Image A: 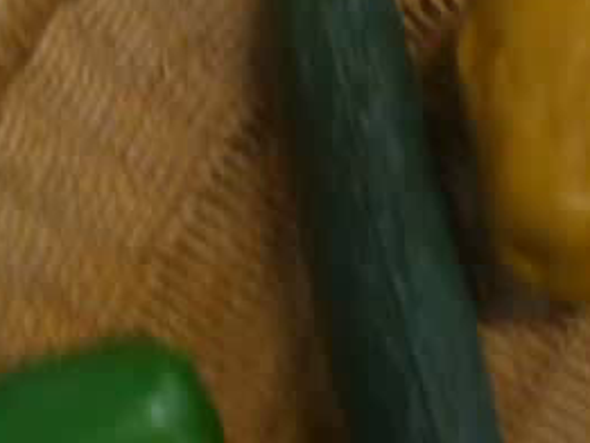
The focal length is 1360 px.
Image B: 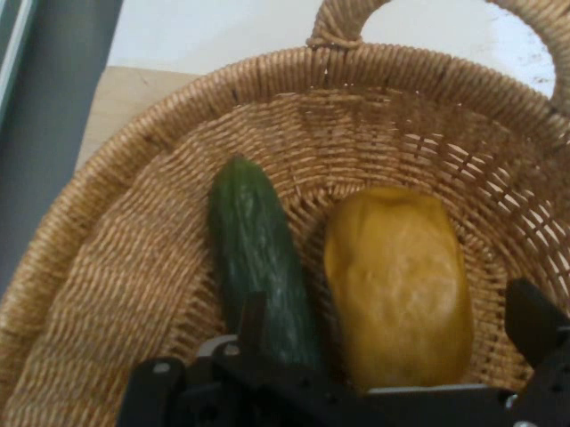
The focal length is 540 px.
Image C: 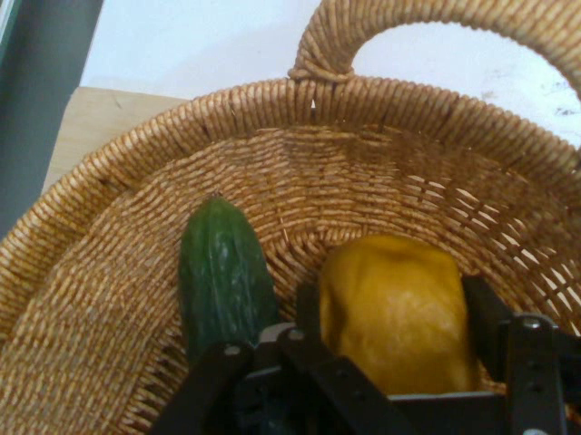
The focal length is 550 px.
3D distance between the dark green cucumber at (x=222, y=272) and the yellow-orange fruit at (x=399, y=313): 0.069 m.
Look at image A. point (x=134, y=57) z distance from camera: 0.387 m.
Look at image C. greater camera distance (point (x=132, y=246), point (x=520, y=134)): Point (x=132, y=246).
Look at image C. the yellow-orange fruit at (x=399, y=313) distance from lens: 0.176 m.
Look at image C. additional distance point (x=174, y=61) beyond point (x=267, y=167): 0.074 m.
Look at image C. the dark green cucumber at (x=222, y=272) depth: 0.207 m.
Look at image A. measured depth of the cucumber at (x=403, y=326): 0.324 m.
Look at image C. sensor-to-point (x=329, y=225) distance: 0.238 m.
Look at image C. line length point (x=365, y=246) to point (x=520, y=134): 0.063 m.
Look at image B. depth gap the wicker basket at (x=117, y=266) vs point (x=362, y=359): 0.047 m.
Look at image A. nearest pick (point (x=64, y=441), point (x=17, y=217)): Point (x=64, y=441).
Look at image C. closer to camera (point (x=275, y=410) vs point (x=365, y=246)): Point (x=275, y=410).
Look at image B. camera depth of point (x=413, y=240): 0.212 m.
